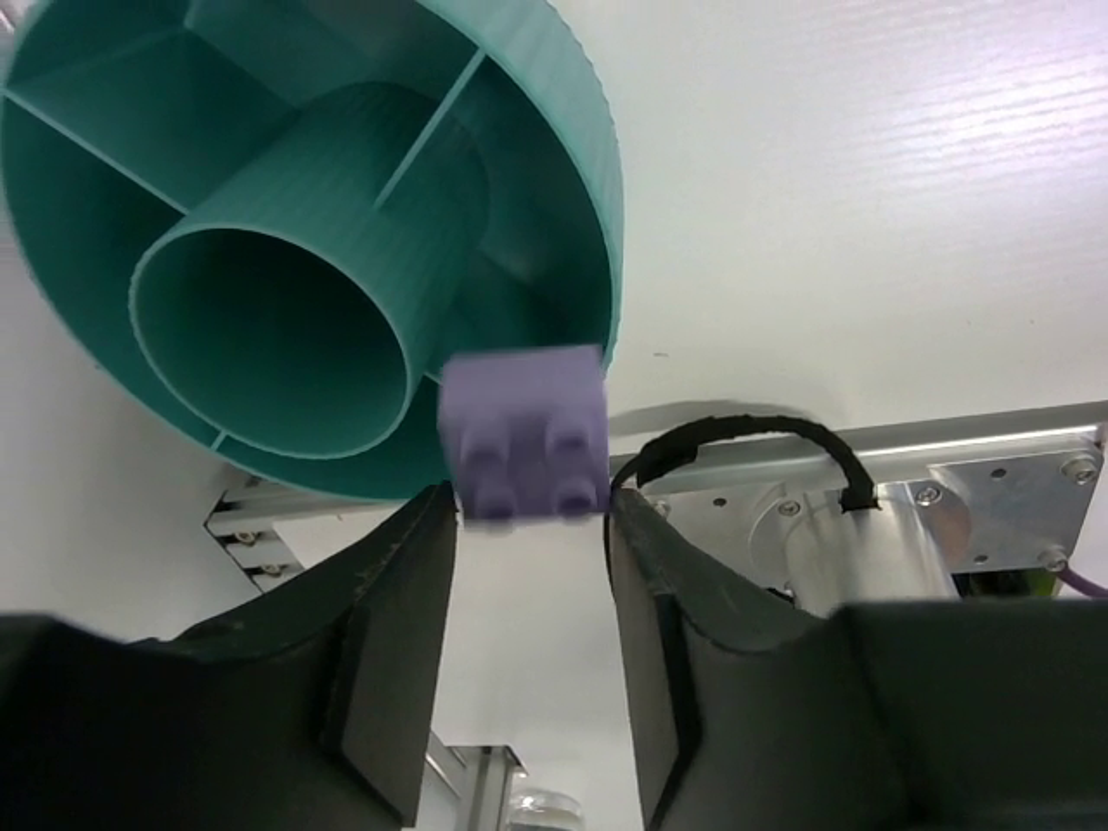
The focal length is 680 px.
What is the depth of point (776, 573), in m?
0.33
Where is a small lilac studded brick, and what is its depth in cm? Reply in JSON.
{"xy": [521, 414], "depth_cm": 13.4}
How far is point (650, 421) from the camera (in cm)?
30.3
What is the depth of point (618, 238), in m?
0.15
